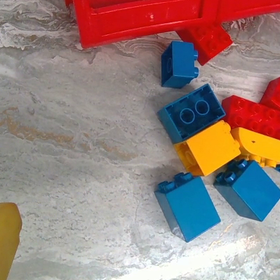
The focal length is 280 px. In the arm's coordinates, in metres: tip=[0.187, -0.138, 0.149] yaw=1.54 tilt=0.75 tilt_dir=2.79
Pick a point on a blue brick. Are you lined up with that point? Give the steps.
Blue brick: at (187, 206)
Going straight down, the gripper lands at: (108, 198)
Offset right in the image ≈ 0.054 m
Offset up in the image ≈ -0.005 m
Image right, in the arm's axes = (cos(yaw), sin(yaw)) = (cos(1.54), sin(1.54)) = (0.031, 1.000)
Image up, in the arm's axes = (-sin(yaw), cos(yaw)) = (-1.000, 0.031)
Move = offset right * image right + offset up * image up = 0.054 * (0.031, 1.000) + (-0.005) * (-1.000, 0.031) = (0.007, 0.054) m
New position = tip + move = (0.187, -0.138) + (0.007, 0.054) = (0.194, -0.084) m
Distance to move = sqrt(0.007^2 + 0.054^2) = 0.054 m
Lined up (within 0.02 m)? 0.054 >= 0.02, so no
